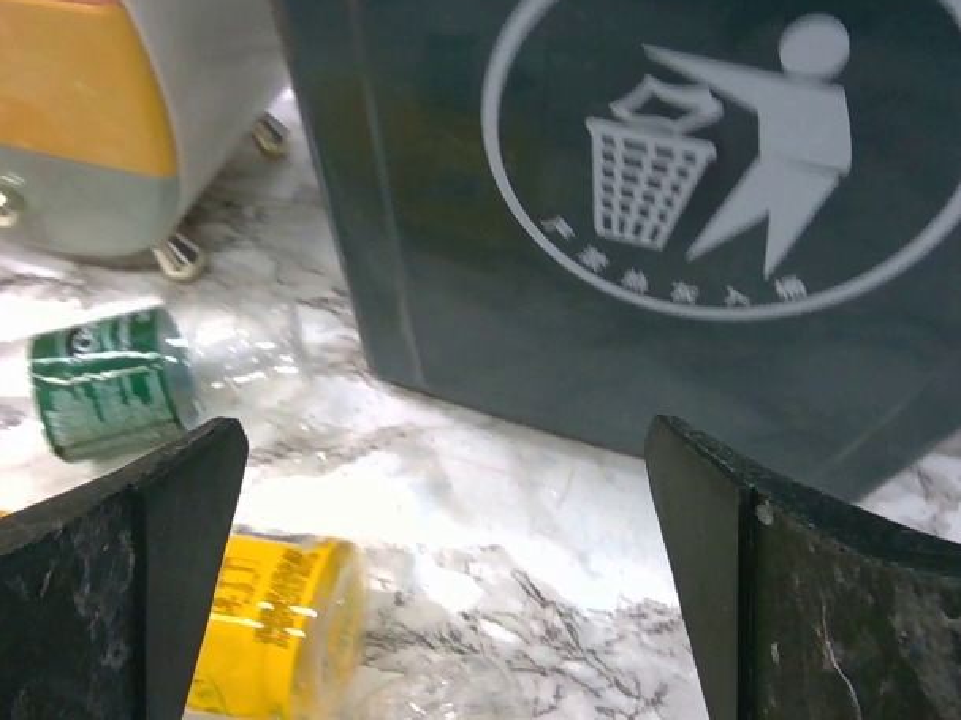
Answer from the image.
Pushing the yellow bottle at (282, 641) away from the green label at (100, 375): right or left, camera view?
right
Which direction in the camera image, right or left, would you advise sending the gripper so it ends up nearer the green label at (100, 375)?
left
